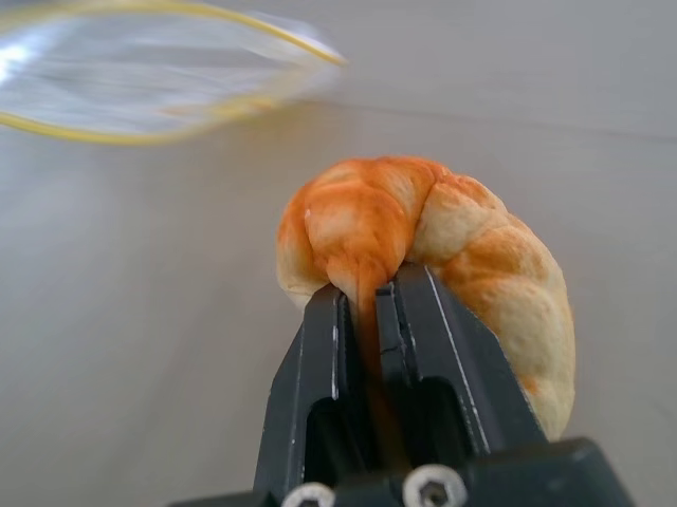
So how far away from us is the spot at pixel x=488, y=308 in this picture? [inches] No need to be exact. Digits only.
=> 3
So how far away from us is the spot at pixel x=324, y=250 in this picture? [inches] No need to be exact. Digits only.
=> 3
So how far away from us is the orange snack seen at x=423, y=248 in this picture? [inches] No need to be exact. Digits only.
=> 4
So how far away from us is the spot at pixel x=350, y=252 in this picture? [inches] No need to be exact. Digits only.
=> 3
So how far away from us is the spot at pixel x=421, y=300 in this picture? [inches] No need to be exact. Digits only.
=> 3
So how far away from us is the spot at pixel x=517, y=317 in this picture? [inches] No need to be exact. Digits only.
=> 3
